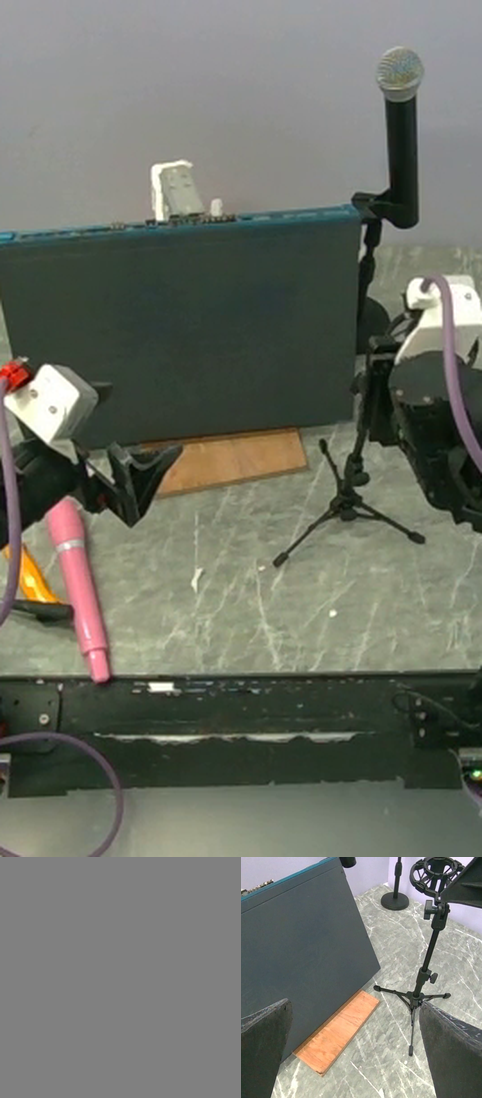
Question: distance from camera to the stand at pixel 426,978? Use metres. Answer in a sentence.
Answer: The estimated depth of the stand at pixel 426,978 from the camera is 0.44 meters.

Question: Sideways distance, fingertips to the stand at pixel 426,978? Use metres. Answer in a sentence.
Answer: The side offset from the fingertips to the stand at pixel 426,978 works out to 0.13 meters to the right.

